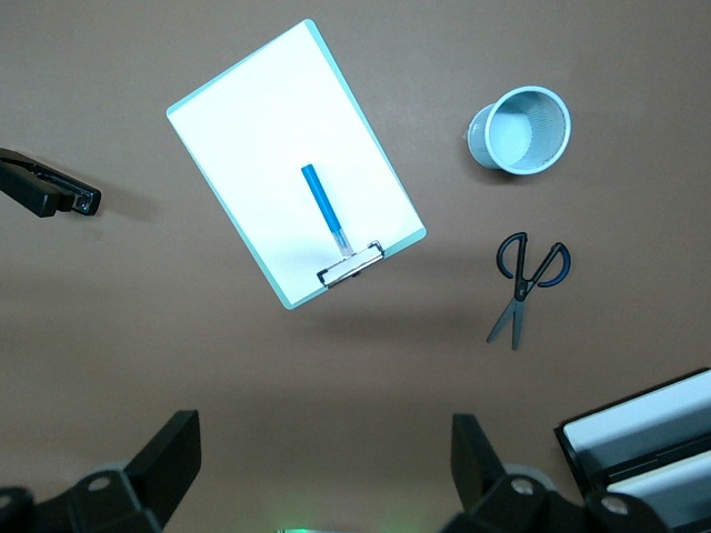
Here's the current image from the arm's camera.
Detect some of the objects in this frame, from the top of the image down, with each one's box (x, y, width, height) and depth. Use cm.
light blue clipboard: [167, 20, 258, 289], 55.5 cm
light blue pencil cup: [467, 86, 104, 88], 53.8 cm
black stapler: [0, 148, 101, 70], 50.3 cm
blue pen: [301, 164, 52, 94], 54.7 cm
scissors: [487, 232, 84, 118], 59.1 cm

